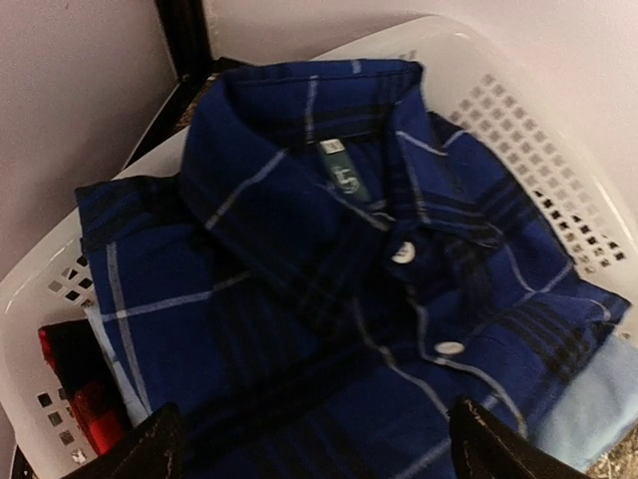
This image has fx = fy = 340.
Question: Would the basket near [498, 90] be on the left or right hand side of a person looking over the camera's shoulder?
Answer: right

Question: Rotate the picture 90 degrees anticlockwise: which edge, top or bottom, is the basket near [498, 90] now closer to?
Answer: top

